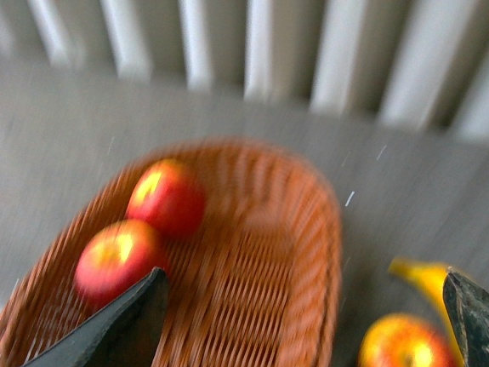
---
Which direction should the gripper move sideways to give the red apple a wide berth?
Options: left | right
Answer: right
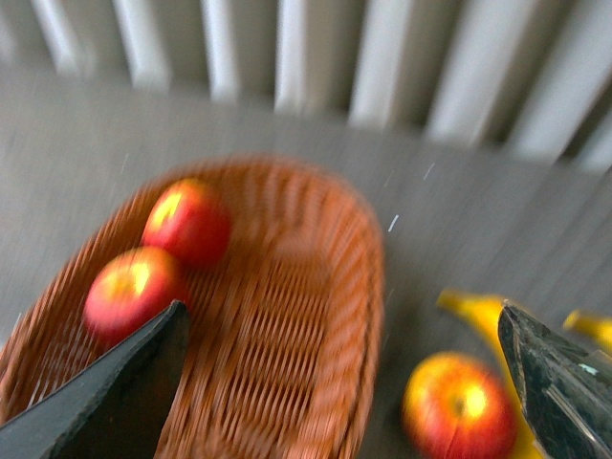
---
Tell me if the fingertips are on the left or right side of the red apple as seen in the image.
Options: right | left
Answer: right
